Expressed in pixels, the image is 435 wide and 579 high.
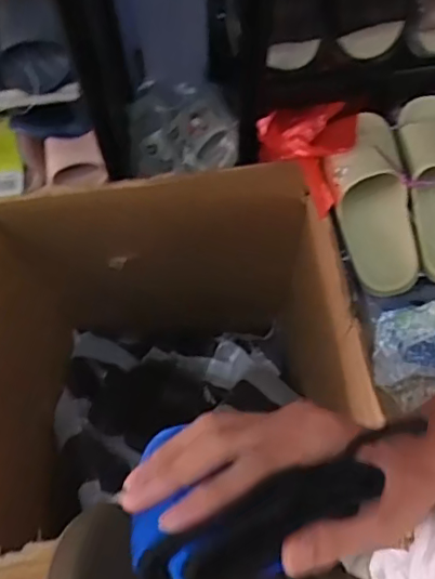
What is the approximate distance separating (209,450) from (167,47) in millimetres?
835

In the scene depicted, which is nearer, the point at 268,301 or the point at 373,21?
the point at 373,21

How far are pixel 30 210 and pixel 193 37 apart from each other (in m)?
0.394

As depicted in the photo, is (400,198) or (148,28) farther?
(148,28)

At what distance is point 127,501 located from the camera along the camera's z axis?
0.291 meters

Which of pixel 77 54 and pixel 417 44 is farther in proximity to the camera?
pixel 417 44

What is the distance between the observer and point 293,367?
1316 millimetres

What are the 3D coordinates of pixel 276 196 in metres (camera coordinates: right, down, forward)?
(0.085, -0.135, 0.867)

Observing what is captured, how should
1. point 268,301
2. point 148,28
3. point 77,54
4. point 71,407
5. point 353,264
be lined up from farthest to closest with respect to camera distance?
point 268,301 > point 71,407 > point 148,28 > point 353,264 > point 77,54

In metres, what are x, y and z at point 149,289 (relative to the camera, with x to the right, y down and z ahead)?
(-0.137, 0.000, 1.222)

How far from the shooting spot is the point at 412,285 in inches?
30.08

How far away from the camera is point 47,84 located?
751 millimetres

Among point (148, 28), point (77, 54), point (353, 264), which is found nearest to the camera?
point (77, 54)

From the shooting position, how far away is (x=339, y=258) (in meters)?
0.758

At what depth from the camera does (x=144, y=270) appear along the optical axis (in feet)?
3.681

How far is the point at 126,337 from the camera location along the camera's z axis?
1465 millimetres

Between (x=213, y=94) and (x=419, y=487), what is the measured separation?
2.827 feet

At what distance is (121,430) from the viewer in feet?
3.742

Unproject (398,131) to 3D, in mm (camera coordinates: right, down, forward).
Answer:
(235, -205, 771)

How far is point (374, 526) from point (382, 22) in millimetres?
633

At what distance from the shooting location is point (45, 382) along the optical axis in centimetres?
113.5

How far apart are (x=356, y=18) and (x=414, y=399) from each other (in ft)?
1.571

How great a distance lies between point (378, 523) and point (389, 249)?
514 mm
